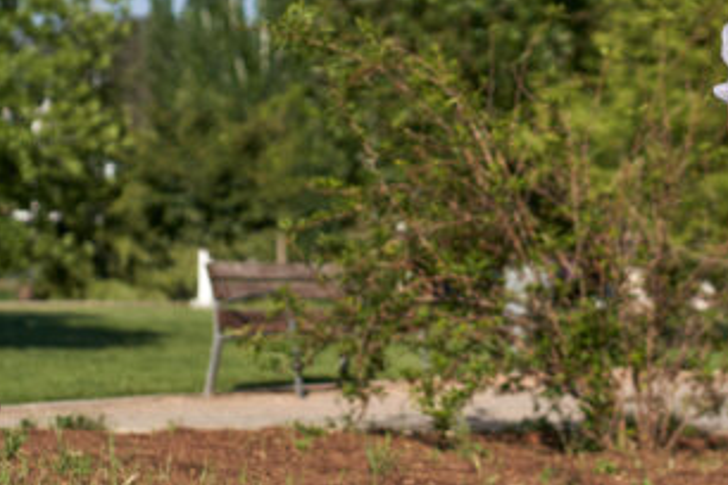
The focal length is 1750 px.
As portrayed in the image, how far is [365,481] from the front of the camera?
7.45 meters

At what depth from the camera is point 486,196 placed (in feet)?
28.1

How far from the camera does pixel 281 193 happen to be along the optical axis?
134 feet

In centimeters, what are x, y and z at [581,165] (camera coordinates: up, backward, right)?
(39, -869, 109)

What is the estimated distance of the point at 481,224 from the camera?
8670mm

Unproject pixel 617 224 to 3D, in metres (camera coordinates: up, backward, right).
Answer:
(0.09, -8.58, 1.25)

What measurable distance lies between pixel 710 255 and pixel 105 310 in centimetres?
2816

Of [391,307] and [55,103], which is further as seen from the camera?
[55,103]

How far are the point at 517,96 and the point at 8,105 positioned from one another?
20.9m

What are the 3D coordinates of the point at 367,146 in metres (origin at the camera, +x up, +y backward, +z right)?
(0.49, -8.85, 0.02)

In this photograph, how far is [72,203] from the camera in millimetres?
32661

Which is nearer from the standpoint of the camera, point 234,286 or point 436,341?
point 436,341

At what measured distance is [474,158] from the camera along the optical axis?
861 centimetres

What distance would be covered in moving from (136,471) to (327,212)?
2.12 m

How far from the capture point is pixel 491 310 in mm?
8662

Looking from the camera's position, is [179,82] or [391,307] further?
[179,82]

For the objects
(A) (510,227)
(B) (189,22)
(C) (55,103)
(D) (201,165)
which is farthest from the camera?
(B) (189,22)

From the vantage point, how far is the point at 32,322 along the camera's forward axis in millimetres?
28234

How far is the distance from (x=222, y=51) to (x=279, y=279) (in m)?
43.3

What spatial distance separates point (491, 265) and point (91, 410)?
12.0ft

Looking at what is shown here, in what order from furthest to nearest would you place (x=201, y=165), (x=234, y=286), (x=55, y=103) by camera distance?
1. (x=201, y=165)
2. (x=55, y=103)
3. (x=234, y=286)

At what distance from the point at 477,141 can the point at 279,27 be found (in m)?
1.13

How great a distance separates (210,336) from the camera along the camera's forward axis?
24.4m
